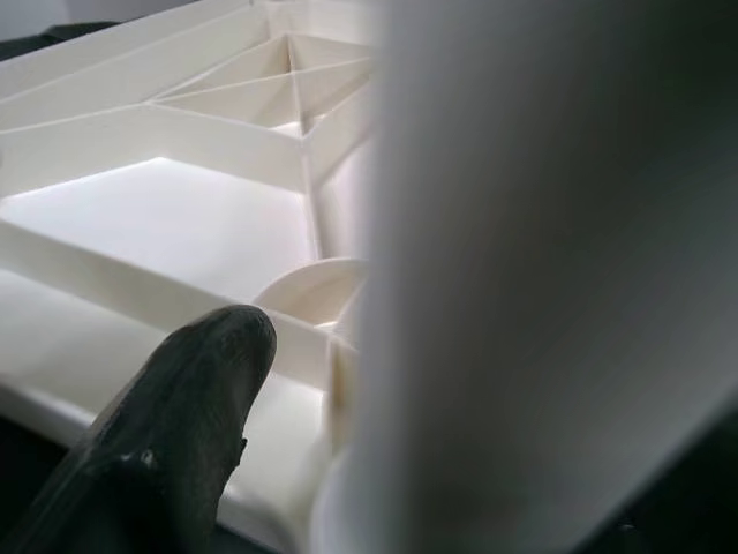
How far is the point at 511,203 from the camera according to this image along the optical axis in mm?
73

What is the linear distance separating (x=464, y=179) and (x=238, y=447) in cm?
6.2

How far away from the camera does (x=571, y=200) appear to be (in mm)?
68

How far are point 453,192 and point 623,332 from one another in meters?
0.035

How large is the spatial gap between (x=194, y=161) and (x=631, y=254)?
8.95 inches

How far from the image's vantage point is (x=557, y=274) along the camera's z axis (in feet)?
0.229

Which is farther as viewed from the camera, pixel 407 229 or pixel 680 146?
pixel 407 229

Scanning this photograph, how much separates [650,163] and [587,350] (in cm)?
2.9

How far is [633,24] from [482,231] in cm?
4.6

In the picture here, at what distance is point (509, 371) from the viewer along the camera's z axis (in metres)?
0.074

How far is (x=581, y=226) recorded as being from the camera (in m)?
0.068

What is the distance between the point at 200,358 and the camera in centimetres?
7.0

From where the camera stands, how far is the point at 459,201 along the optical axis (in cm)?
8.1

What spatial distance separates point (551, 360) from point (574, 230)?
2.1cm

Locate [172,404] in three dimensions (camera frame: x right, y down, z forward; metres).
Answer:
(-0.026, 0.018, 0.062)

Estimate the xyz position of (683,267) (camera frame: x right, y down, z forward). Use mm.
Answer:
(45, -1, 67)

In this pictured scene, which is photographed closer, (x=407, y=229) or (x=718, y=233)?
(x=718, y=233)

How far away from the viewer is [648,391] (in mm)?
88

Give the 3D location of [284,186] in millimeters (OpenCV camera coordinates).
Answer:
(-42, -42, 232)

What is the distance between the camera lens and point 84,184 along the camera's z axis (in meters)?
0.227

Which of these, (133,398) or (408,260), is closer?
(133,398)
